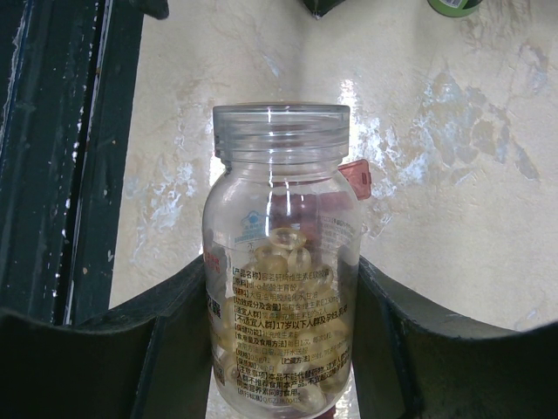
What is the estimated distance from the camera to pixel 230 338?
103mm

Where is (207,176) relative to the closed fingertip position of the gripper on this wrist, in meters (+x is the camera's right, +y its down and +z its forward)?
(-0.063, -0.049, 0.131)

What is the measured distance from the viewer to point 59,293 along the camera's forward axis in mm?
267

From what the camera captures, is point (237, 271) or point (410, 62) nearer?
point (237, 271)

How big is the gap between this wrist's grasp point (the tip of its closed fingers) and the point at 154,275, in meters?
0.159

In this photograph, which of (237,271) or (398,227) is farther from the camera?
(398,227)

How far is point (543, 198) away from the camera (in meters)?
0.270

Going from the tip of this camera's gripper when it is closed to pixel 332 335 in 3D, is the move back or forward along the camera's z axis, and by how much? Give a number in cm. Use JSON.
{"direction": "back", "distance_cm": 4.6}

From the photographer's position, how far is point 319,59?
0.295 meters

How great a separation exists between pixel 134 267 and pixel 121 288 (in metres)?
0.019

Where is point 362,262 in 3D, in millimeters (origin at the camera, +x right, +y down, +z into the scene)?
(28, 17, 124)

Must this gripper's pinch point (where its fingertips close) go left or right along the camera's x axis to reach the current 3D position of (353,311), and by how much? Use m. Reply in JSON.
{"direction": "right", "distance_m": 0.024}

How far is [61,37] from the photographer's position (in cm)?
30.1

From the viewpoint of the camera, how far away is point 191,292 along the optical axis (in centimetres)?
9.4

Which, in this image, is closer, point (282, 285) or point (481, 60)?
point (282, 285)

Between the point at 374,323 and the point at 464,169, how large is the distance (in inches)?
8.97

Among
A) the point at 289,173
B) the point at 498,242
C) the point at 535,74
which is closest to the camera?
the point at 289,173

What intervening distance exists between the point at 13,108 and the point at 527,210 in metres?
0.433

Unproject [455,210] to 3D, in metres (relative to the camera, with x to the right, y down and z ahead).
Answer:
(0.134, -0.003, 0.270)

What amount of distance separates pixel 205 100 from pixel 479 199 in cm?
24.0

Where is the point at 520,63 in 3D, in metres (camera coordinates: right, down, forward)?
(0.200, -0.130, 0.290)

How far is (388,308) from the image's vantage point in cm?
8.5

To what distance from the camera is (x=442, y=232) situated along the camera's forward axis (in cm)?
26.8

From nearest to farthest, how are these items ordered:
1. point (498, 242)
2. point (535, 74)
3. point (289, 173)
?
point (289, 173) < point (498, 242) < point (535, 74)

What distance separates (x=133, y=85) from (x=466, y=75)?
0.944ft

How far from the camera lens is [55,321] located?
10.37 inches

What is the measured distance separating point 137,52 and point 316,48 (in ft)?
0.525
